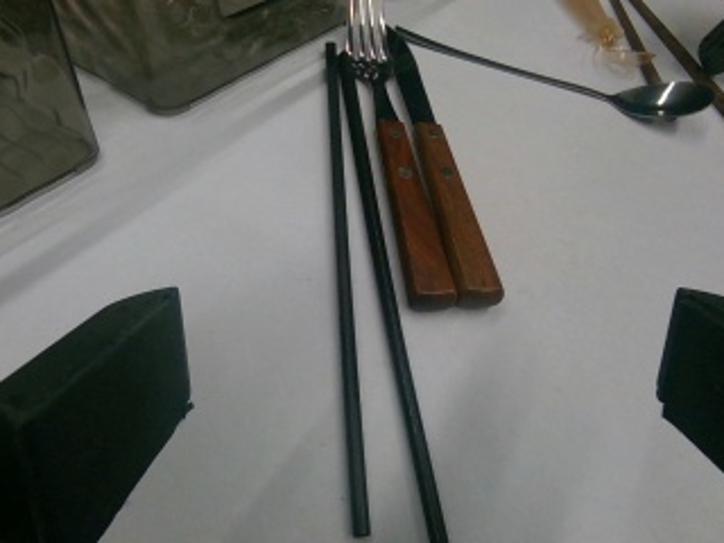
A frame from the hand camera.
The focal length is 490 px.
Query: How much distance separates the camera from point (259, 367)?
Result: That's 5.9 inches.
Query: How far from the camera would you say the black chopsticks at pixel (347, 340) is?
Result: 6.1 inches from the camera.
Query: Range to point (431, 399)?
Result: 5.9 inches.
